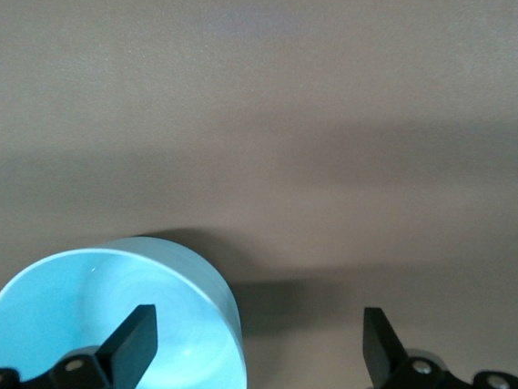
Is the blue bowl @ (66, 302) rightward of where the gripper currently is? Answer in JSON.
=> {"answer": false}
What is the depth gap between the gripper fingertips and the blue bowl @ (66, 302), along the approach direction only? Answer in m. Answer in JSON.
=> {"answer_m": 0.021}
